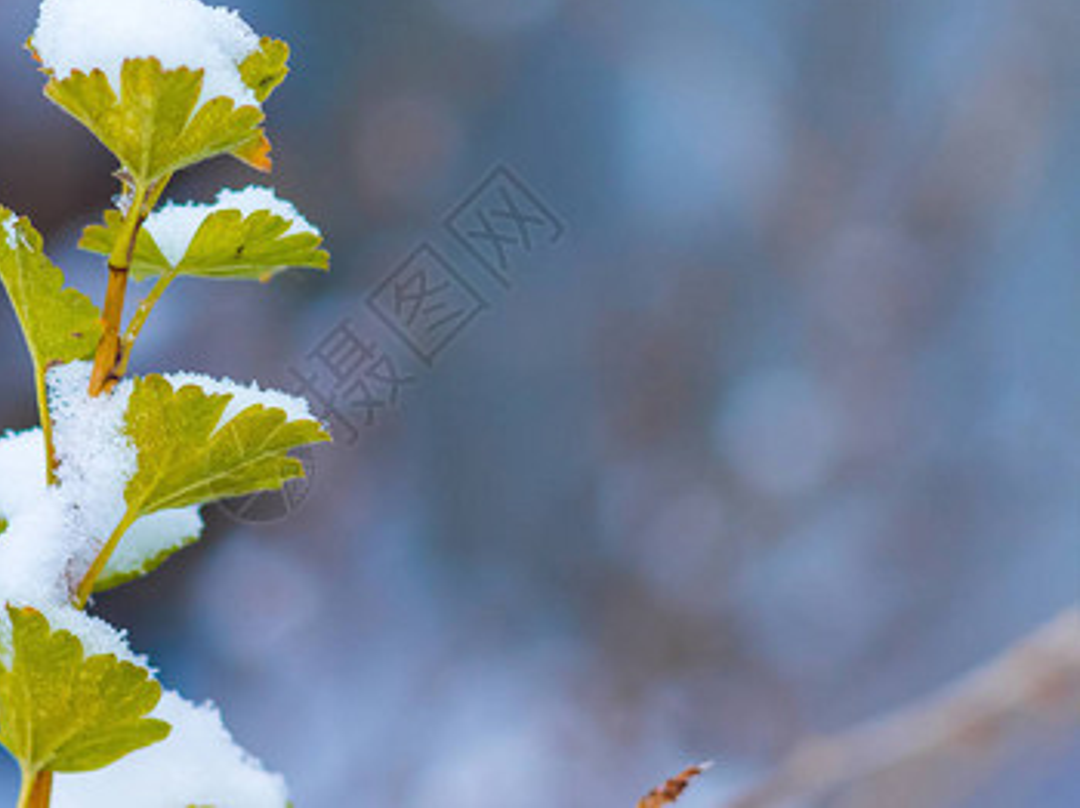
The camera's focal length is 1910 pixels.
* **the green leaf at (220, 248) span:** 1.0in.
* **straight-line distance the plant stem at (118, 291) to the green leaf at (220, 248):** 0.6in.
